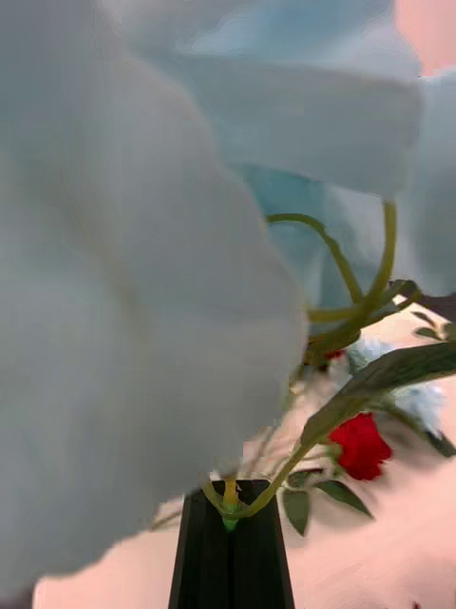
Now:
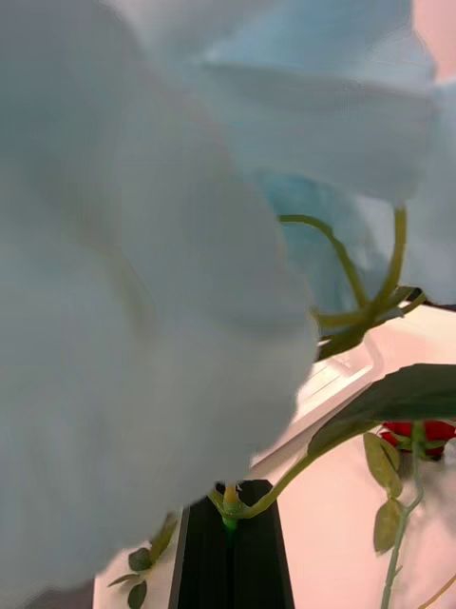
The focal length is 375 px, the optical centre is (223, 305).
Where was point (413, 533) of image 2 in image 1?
[294, 410]
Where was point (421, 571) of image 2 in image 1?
[292, 429]
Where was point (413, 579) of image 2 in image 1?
[286, 432]
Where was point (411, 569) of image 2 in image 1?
[286, 428]
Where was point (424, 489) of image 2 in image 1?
[309, 387]
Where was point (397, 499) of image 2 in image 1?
[290, 390]
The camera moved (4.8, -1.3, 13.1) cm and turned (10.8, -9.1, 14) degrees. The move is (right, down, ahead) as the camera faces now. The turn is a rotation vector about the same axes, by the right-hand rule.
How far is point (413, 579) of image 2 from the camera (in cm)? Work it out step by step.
Same point in image 1: (286, 432)
Lens distortion: small
Corrected for the turn = (286, 432) rotated by (-10.8, 9.1, -14) degrees = (400, 495)
Disparity in y = 495 − 579 = -84 px
Pixels from centre = 495 − 305 = 190 px
Depth = (focal length × move down − pixels from centre × move ahead) / disparity = (375 × (-1.3) − 190 × 13.1) / (-84) = (-487.5 − 2489) / (-84) = -2976.5 / (-84) = 35.4 cm
